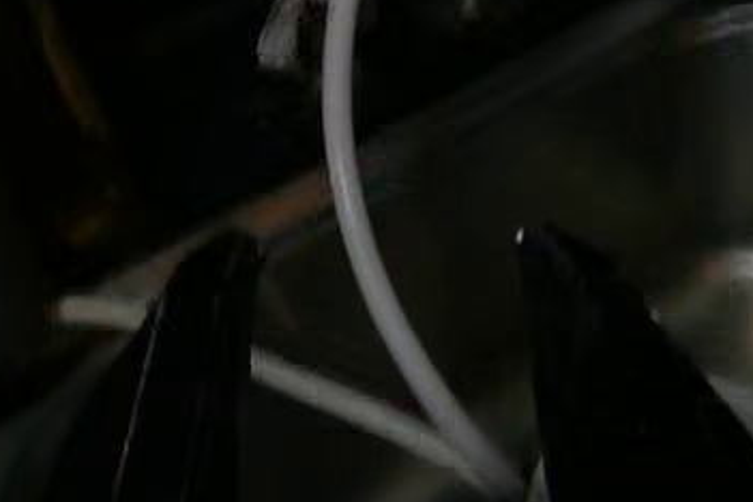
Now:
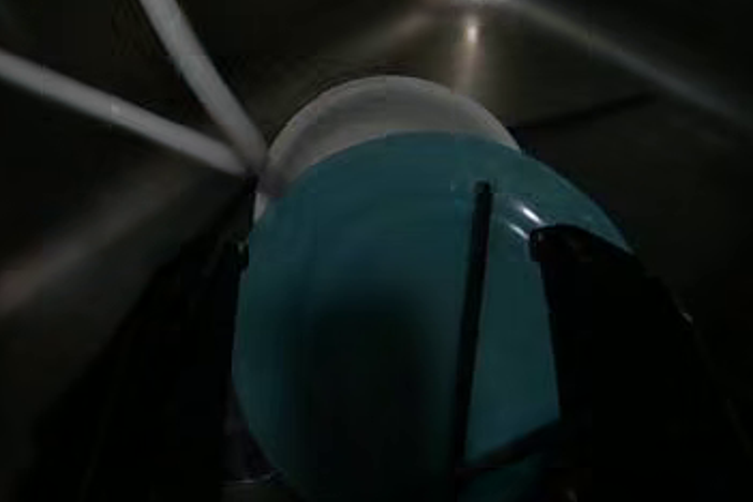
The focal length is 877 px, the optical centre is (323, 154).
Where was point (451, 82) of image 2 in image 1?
[752, 374]
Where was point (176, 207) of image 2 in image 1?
out of view
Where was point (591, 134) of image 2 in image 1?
out of view
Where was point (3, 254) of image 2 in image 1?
out of view
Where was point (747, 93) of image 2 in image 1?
out of view
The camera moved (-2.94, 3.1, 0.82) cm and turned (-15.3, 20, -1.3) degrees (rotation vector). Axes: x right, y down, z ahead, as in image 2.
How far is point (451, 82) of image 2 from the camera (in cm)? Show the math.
Match in image 1: (752, 374)
Lens distortion: small
Corrected for the turn = (752, 374) rotated by (15.3, -20, 1.3) degrees = (406, 129)
Disparity in y = 129 − 82 = 47 px
Pixels from centre = 129 − 154 = -25 px
Depth = (focal length × move down − pixels from centre × move ahead) ÷ disparity = (877 × 3.1 − (-25) × 0.82) ÷ 47 = (2718.7 − (-20.5)) ÷ 47 = 2739.2 ÷ 47 = 58.3 cm
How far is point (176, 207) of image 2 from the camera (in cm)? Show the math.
Match in image 1: out of view, so can't triangulate
Depth by eye ≈ 50.5 cm
